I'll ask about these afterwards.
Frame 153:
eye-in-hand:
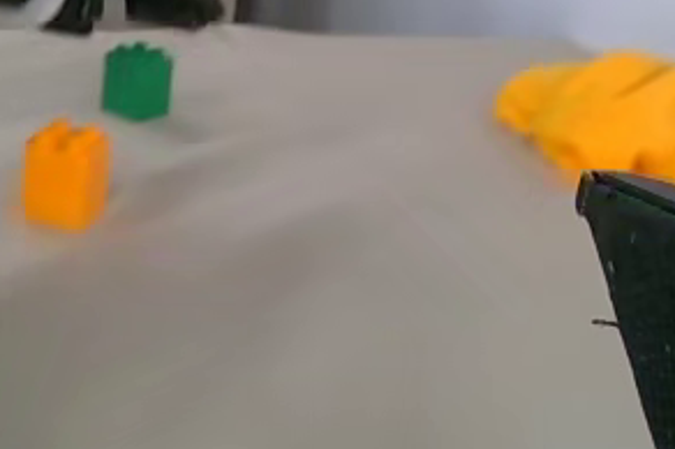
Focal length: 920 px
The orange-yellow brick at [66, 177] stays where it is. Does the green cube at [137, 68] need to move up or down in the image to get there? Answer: down
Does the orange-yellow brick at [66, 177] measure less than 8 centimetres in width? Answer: yep
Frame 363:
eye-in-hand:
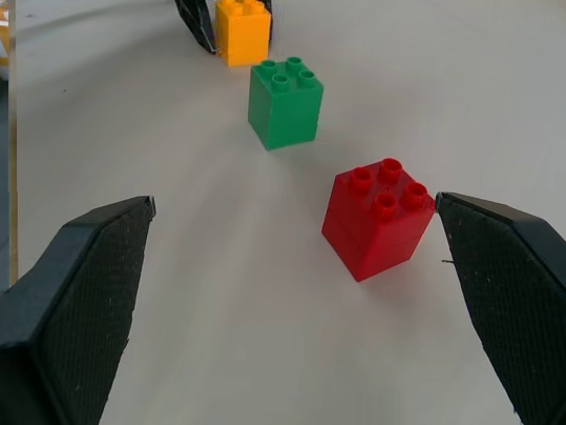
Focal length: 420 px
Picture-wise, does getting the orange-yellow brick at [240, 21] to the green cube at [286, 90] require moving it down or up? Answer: down
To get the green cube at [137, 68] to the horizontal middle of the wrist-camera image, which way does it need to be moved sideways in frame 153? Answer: right
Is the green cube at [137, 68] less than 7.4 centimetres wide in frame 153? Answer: yep
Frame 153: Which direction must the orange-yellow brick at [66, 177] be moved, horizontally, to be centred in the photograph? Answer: right
